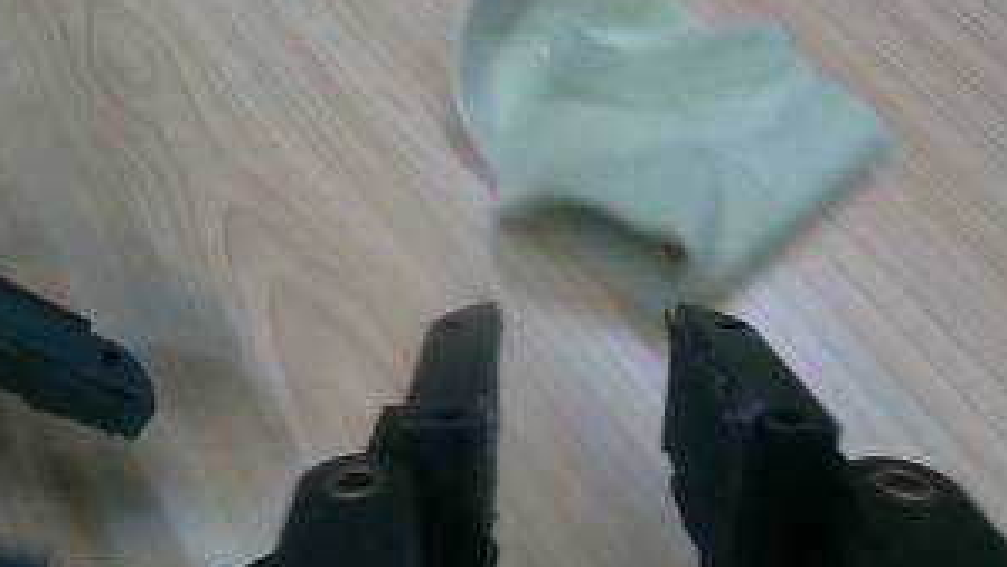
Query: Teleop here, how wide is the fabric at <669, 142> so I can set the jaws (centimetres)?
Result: 10
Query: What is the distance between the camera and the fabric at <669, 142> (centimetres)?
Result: 19
